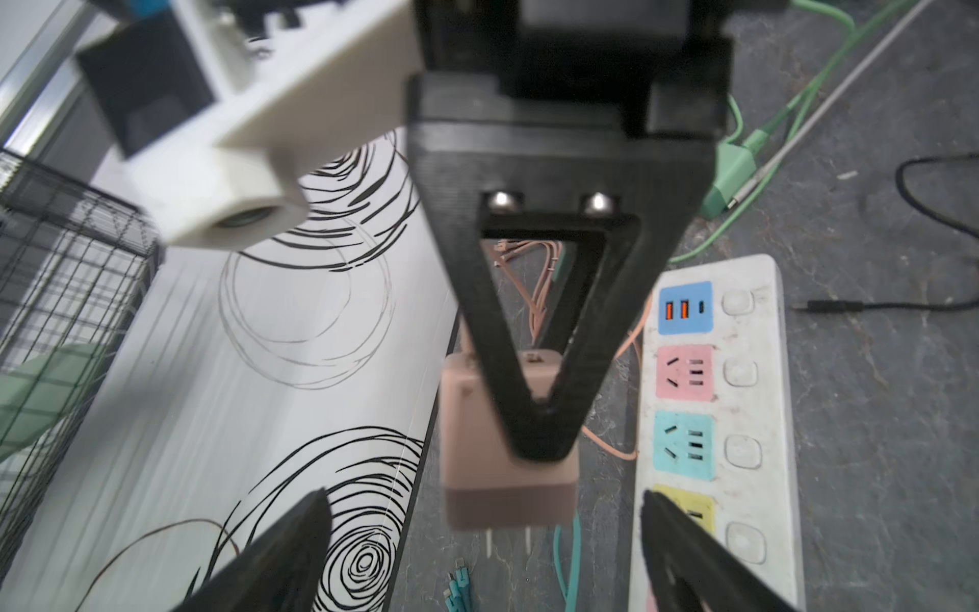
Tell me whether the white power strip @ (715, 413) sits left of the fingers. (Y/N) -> N
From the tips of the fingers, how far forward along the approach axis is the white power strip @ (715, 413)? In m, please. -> 0.094
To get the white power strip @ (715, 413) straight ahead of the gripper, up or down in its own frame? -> down
